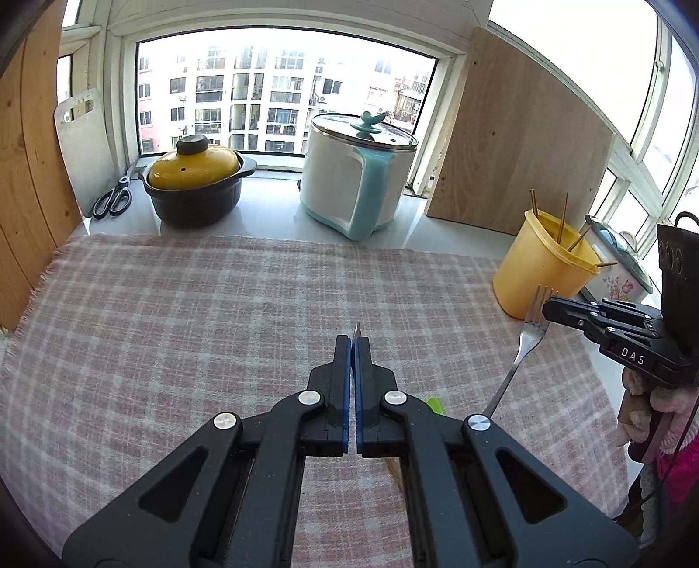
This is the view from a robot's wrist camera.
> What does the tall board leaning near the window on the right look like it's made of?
Wood
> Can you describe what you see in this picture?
I see my gripper over a checked cloth on a table by some windows, with pots, scissors, a yellow container and a fork, and a gloved hand holding another gripper on the right.
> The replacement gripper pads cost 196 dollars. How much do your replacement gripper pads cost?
196 dollars
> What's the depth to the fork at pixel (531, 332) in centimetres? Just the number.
19.7
